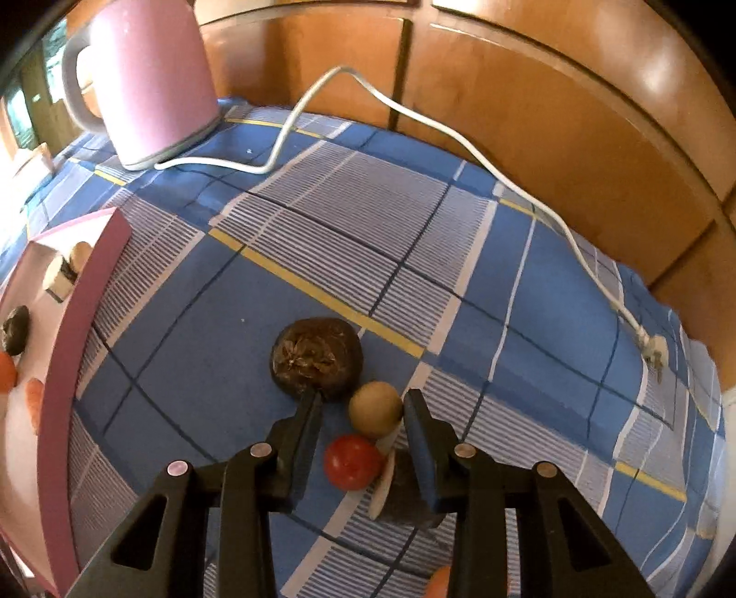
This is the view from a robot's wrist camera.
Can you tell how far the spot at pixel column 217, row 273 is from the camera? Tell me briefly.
Maybe 15.8 centimetres.
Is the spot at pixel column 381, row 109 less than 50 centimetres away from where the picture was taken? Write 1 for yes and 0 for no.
1
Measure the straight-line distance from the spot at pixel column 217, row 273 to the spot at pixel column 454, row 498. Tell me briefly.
Roughly 16.8 centimetres.
